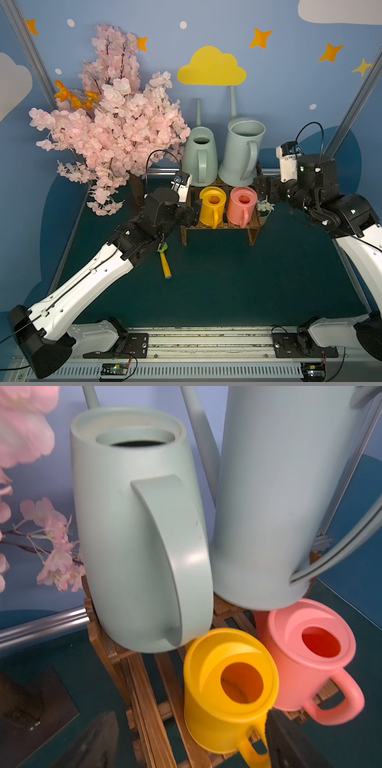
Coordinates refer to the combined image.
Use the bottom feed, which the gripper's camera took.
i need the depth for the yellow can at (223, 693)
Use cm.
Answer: 18.8 centimetres
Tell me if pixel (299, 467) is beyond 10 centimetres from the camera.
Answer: yes
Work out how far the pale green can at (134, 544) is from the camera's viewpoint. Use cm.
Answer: 15.1 centimetres
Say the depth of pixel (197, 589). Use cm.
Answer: 11.5 centimetres
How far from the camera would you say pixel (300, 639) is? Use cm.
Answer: 22.7 centimetres
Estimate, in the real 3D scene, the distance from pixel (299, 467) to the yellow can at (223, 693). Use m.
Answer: 0.181 metres
